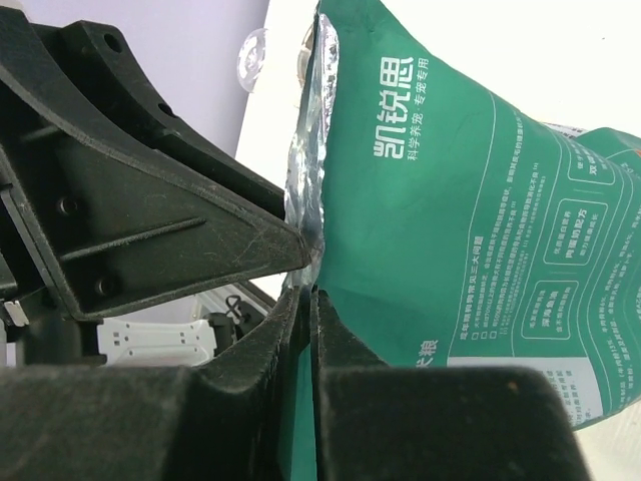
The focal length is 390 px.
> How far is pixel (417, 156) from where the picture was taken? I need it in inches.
5.8 in
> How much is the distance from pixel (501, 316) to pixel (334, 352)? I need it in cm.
11.7 cm
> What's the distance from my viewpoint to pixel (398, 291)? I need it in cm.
15.2 cm
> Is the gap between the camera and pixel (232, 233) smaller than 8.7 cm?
no
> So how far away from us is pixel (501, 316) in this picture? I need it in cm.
17.4 cm
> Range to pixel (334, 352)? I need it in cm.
8.6 cm
